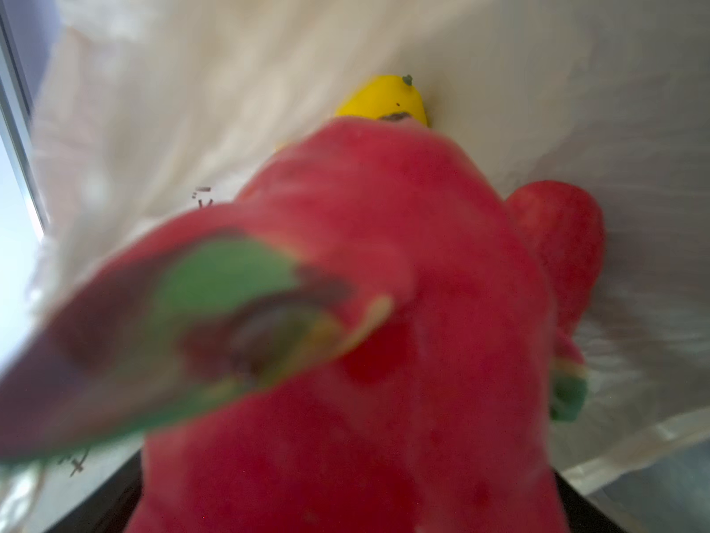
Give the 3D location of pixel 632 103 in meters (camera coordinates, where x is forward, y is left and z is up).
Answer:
(0.103, -0.091, 0.050)

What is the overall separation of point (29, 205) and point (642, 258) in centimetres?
64.3

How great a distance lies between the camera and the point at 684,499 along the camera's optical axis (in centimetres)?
10.0

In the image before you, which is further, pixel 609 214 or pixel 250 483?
pixel 609 214

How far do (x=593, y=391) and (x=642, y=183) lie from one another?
0.235ft

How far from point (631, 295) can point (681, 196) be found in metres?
0.032

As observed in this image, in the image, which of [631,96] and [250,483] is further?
[631,96]

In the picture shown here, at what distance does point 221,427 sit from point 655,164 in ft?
0.460

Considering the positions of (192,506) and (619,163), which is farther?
(619,163)

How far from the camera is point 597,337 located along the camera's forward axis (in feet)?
0.387

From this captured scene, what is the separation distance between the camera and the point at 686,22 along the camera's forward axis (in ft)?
0.298

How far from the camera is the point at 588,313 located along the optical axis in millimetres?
121

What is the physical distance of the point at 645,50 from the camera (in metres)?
0.099

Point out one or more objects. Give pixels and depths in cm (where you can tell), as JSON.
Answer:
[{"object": "smaller red fruit", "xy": [558, 231], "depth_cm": 10.9}, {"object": "yellow round fruit", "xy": [387, 101]}, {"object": "thin cream-yellow translucent plastic bag", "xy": [641, 138], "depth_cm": 10.2}]

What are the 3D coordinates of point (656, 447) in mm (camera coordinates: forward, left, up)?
(105, -97, -55)

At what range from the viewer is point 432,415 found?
63 mm

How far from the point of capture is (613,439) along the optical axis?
0.116 metres

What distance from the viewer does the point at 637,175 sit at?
0.104m
